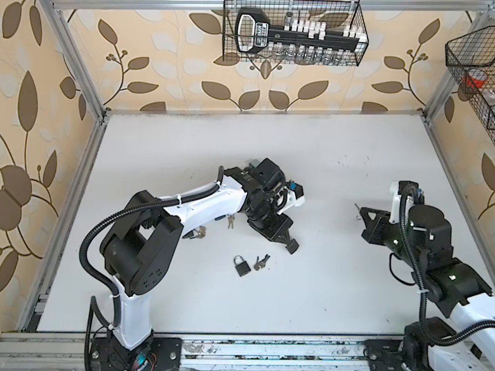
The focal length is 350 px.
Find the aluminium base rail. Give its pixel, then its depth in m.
(324, 359), 0.759 m
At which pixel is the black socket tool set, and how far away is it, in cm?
(254, 31), 85.8 cm
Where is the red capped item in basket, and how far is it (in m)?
(475, 79), 0.897 m
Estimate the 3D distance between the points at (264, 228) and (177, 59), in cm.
61.5
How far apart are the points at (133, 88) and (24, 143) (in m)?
0.42
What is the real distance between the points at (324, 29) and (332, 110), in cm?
47.4
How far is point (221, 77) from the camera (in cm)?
114.2
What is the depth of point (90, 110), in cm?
123.0
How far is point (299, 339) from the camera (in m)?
0.78
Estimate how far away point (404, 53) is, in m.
1.08
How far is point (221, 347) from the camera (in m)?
0.77
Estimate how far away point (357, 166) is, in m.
1.08
